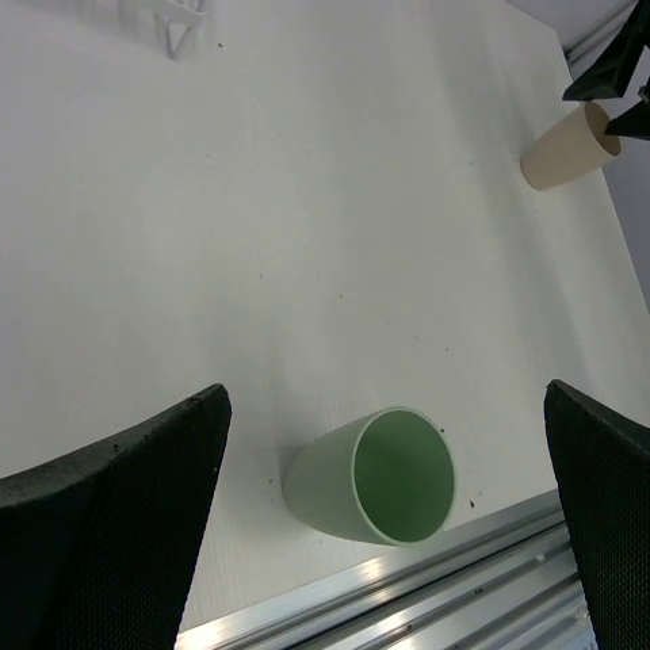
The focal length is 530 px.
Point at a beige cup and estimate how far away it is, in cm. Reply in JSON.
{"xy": [576, 148], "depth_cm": 62.4}
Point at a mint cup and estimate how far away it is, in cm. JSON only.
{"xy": [374, 481], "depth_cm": 36.8}
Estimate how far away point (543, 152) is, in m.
0.659
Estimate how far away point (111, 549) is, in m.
0.091
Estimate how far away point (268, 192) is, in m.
0.430
